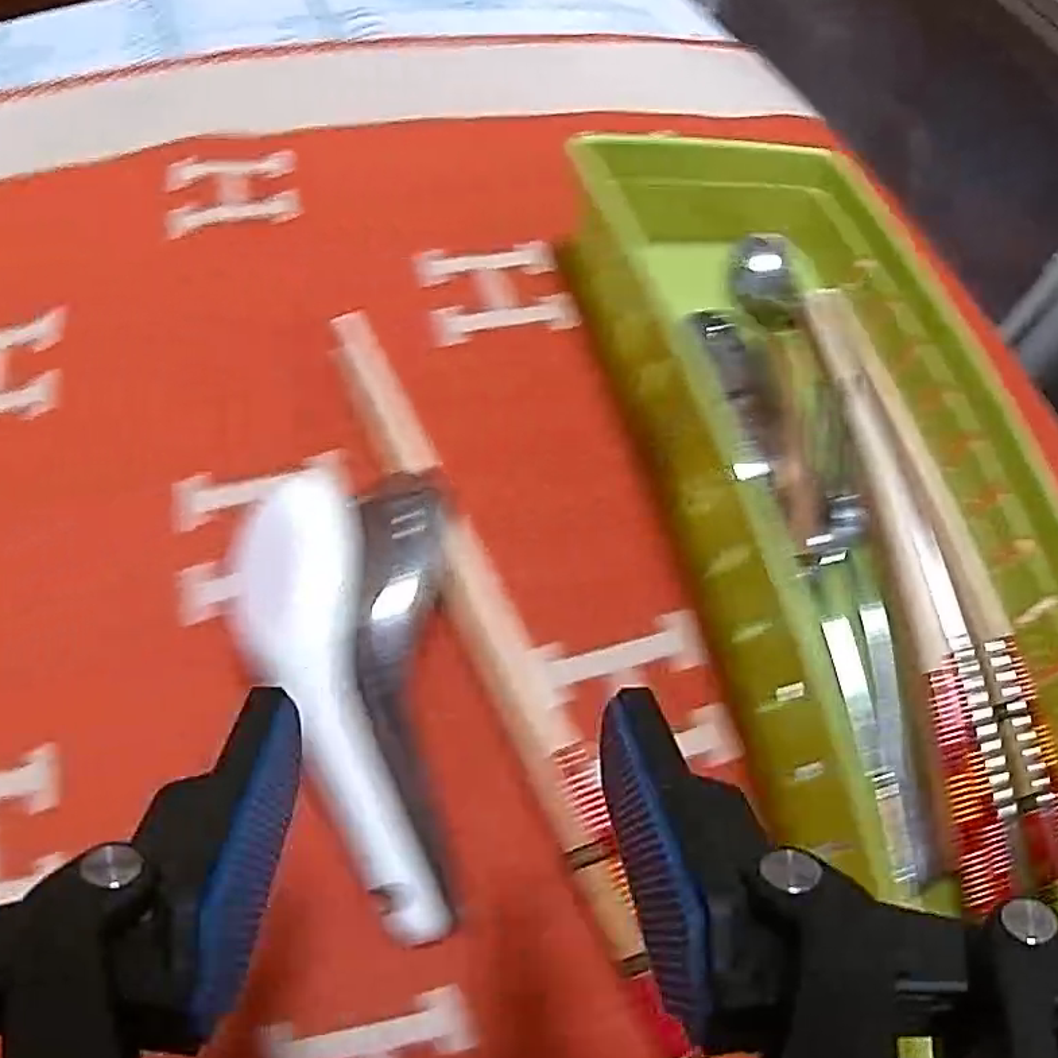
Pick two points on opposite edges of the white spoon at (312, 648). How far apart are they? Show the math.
Real size: about 10.6 cm
Edge pixels: (274, 485), (371, 893)
Size in pixels = sqrt((371 - 274)^2 + (893 - 485)^2) = 419 px
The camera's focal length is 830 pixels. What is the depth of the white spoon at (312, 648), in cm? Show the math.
Depth = focal length * real size / size in pixels = 830 * 10.6 / 419 = 21.0 cm
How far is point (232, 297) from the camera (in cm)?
27.1
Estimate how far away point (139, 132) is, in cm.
31.5
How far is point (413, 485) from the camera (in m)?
0.219
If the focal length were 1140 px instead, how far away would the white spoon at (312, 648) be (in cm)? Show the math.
Depth = focal length * real size / size in pixels = 1140 * 10.6 / 419 = 28.8 cm
